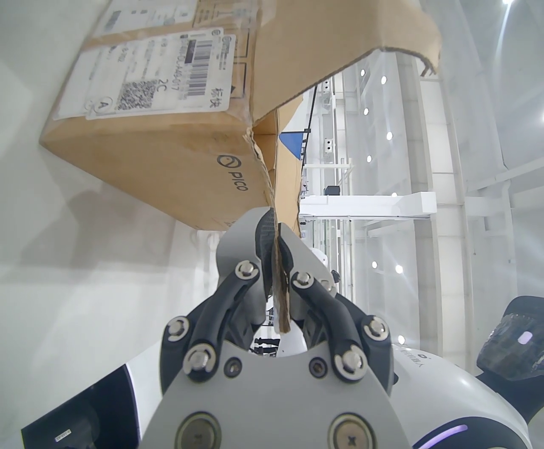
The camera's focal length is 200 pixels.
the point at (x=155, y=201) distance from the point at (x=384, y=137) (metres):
7.12
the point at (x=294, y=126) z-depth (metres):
3.27
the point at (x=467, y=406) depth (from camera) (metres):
0.28
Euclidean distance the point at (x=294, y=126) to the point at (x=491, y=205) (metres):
4.52
